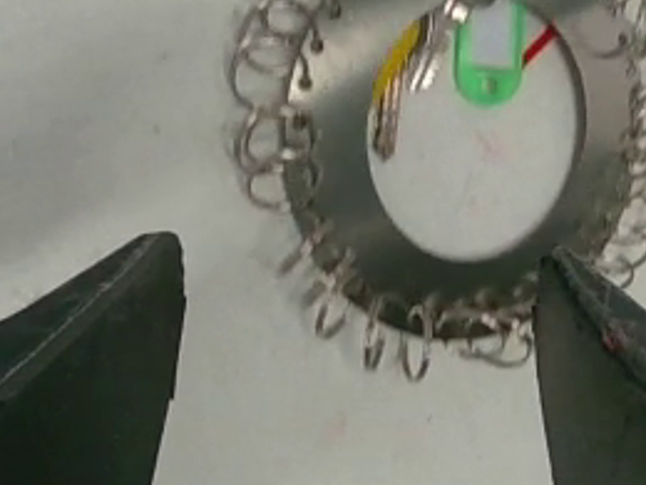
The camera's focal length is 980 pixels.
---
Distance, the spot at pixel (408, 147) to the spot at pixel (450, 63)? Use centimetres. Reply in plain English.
Around 3.1 cm, point to point.
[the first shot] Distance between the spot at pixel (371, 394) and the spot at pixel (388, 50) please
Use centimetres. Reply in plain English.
Approximately 10.7 cm.
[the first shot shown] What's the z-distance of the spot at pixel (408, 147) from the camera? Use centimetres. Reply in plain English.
It's 30.6 cm away.
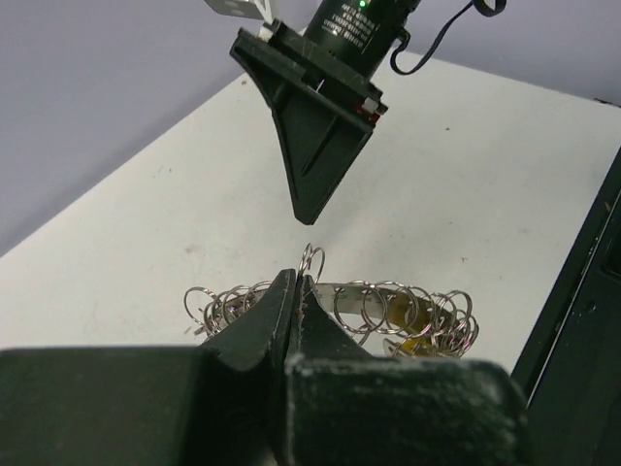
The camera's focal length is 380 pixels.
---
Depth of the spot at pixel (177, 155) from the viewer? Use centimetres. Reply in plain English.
69.7 cm.
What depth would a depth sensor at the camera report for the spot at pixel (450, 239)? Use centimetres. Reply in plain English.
Around 52.6 cm.
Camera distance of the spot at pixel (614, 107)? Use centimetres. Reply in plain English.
The camera is 64.2 cm from the spot at pixel (614, 107).
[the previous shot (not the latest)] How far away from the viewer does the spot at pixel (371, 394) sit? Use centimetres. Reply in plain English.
Approximately 31.1 cm.
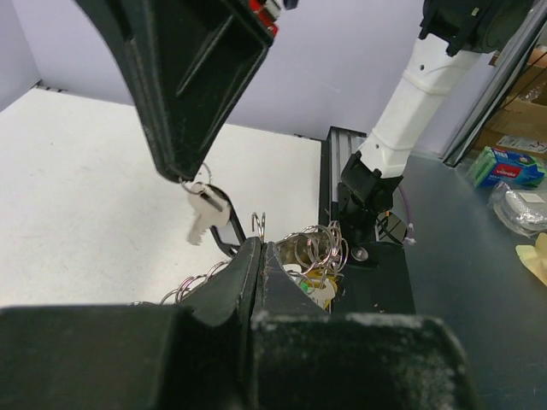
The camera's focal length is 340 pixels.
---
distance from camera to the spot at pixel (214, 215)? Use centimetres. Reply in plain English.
I'd say 16.9 cm.
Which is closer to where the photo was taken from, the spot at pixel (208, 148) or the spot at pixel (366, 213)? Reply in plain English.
the spot at pixel (208, 148)
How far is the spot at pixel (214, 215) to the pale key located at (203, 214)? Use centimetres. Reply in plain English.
About 0.6 cm, straight-line.
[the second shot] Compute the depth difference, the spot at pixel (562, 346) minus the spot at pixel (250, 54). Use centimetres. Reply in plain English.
About 18.5 cm further away.
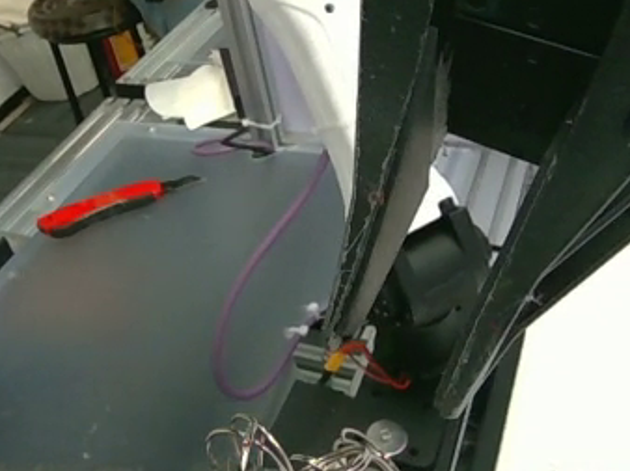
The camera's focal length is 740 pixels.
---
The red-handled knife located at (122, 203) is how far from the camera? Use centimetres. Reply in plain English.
Depth: 75.7 cm.
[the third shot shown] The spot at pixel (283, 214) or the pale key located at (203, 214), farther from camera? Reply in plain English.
I think the spot at pixel (283, 214).
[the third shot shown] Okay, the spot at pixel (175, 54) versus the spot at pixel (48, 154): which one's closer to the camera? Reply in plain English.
The closer one is the spot at pixel (175, 54).
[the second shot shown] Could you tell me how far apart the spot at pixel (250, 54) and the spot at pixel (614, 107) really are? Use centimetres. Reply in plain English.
Roughly 69.3 cm in a straight line.
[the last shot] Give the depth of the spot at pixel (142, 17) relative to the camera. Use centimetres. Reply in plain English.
140.2 cm or so.
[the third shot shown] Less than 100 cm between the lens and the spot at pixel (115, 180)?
Yes
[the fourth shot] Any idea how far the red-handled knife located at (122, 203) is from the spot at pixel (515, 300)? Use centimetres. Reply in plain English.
My estimate is 64.2 cm.
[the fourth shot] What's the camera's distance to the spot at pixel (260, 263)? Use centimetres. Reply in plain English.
About 70.4 cm.
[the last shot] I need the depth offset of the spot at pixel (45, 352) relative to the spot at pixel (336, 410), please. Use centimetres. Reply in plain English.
Roughly 10.1 cm farther from the camera.
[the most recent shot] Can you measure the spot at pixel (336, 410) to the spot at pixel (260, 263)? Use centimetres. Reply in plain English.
18.8 cm
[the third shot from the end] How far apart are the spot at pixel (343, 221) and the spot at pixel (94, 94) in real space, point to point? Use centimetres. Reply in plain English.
Roughly 46.2 cm.
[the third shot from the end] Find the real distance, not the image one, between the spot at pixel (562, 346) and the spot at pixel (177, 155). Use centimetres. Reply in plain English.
About 65.3 cm, straight-line.
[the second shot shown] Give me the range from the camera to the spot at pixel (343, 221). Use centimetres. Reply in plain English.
I'd say 56.5 cm.
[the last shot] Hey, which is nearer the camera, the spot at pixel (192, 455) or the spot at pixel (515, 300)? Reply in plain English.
The spot at pixel (515, 300) is the nearer one.
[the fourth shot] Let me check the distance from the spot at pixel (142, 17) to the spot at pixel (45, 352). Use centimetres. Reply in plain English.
Around 92.1 cm.
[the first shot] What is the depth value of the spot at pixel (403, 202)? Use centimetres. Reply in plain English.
Its depth is about 30.7 cm.
